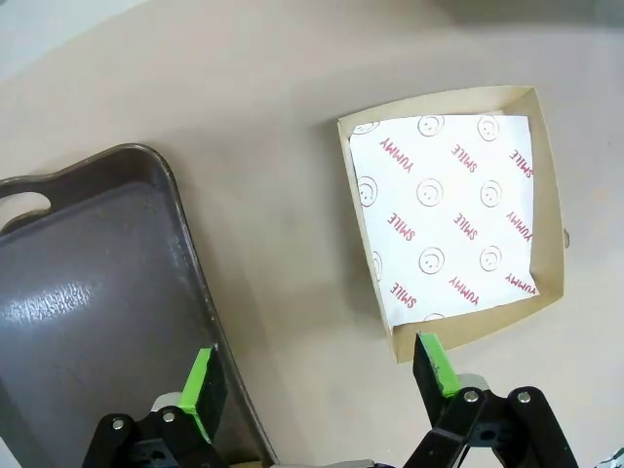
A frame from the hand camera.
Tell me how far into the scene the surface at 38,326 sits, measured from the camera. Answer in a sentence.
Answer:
From where the picture was taken, the surface at 38,326 is about 21 cm away.
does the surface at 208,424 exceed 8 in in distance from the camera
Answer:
No
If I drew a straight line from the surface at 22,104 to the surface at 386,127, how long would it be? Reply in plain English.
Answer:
Straight-line distance, the surface at 22,104 to the surface at 386,127: 27 cm.
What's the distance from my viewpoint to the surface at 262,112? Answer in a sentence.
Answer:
From the lens, the surface at 262,112 is about 20 cm away.
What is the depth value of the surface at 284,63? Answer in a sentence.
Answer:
From the lens, the surface at 284,63 is about 20 cm away.
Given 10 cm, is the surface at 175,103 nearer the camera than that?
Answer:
No
